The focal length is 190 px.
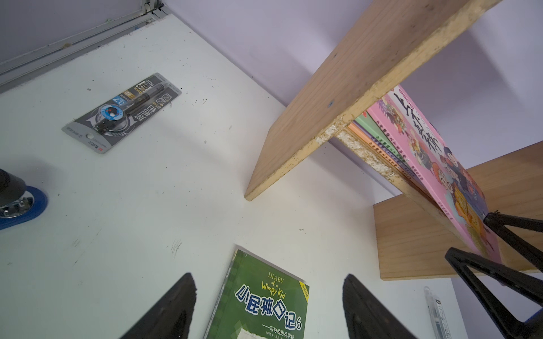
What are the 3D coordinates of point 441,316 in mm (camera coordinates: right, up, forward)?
(467, -363, 512)

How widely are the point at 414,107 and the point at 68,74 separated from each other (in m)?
0.53

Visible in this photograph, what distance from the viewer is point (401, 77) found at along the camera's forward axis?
14.8cm

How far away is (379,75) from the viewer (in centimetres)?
15.6

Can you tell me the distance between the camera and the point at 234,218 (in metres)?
0.33

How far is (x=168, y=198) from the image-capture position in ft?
0.93

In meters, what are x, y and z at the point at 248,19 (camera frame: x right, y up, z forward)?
(-0.048, 0.341, 0.447)

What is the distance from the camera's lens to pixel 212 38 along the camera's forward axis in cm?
49.7

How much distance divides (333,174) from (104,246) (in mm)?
500

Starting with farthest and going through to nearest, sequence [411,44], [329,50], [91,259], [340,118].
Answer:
[329,50] > [91,259] > [340,118] > [411,44]

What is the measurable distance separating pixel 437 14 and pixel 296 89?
42.3cm

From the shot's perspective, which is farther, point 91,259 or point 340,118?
point 91,259

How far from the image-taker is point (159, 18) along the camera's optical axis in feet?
1.41

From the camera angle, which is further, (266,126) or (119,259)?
(266,126)

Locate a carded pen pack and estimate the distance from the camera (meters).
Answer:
(122, 113), 0.295 meters

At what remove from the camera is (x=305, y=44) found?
1.488 ft

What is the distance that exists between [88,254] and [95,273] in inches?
0.82

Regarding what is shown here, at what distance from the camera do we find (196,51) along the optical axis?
17.62 inches
